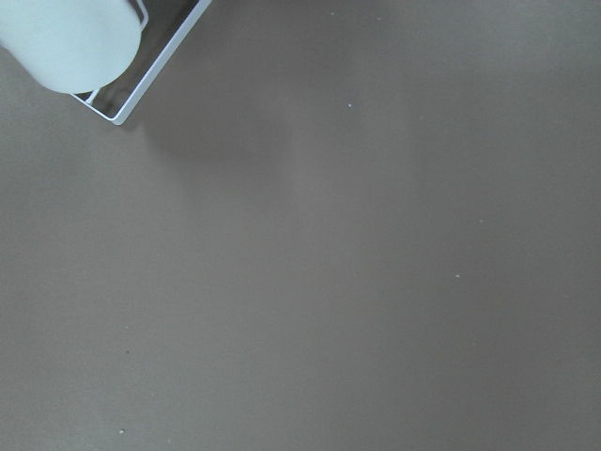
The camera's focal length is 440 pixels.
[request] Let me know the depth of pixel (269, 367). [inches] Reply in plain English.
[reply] Along the camera's viewing axis, pixel (269, 367) is 14 in out.
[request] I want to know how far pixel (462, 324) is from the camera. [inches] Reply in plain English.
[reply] Pixel (462, 324) sits 14 in from the camera.
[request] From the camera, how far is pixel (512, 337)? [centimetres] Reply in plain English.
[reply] Pixel (512, 337) appears at a camera distance of 35 cm.
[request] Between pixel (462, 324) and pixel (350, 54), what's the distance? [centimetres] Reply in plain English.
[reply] The 3D distance between pixel (462, 324) and pixel (350, 54) comes to 24 cm.
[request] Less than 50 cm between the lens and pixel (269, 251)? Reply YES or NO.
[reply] YES
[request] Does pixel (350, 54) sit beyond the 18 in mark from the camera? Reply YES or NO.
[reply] NO
